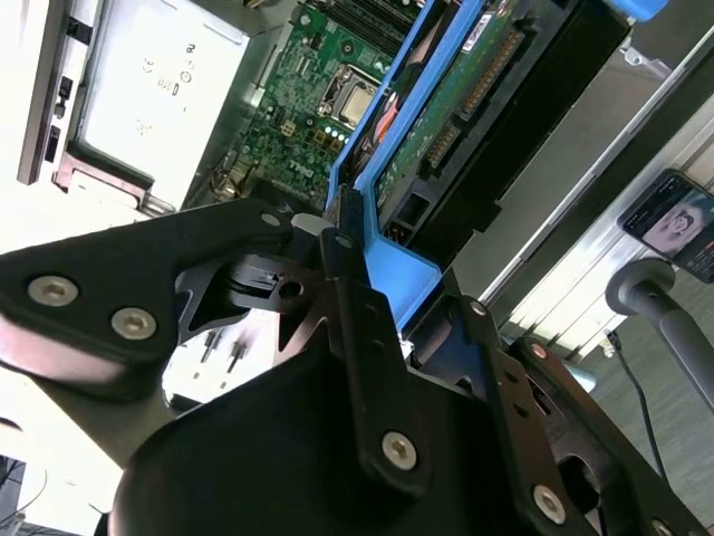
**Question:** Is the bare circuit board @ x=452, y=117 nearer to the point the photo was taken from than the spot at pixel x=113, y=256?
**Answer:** No.

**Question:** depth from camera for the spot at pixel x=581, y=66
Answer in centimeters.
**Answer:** 11.1

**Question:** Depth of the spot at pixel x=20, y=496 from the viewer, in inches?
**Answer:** 73.8

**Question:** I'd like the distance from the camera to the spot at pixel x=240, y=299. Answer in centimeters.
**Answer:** 10.3

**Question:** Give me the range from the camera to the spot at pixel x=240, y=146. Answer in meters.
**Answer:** 0.438

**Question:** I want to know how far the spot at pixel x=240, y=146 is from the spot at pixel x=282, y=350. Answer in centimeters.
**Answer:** 37.2

